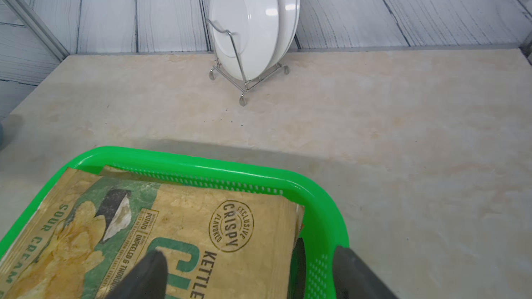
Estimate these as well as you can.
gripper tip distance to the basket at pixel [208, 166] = 20 cm
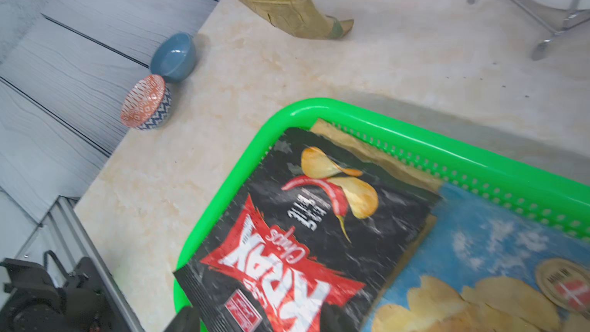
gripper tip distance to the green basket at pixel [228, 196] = 20 cm
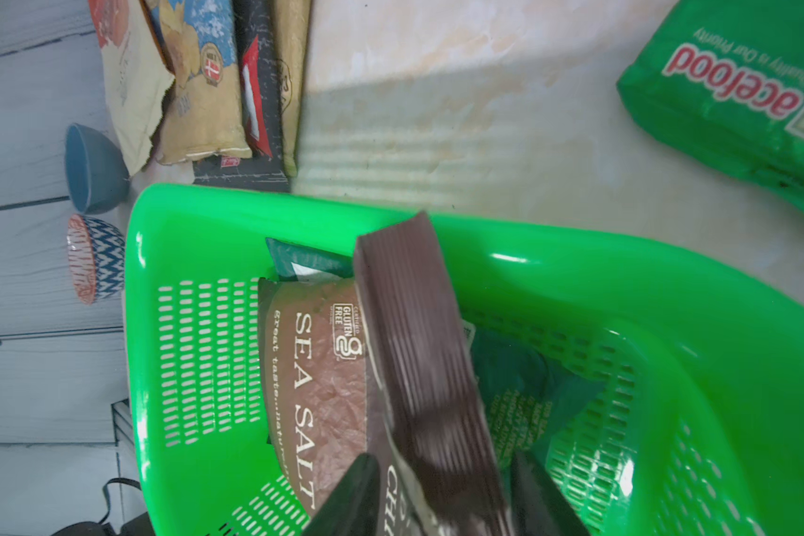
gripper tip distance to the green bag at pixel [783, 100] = 15 cm
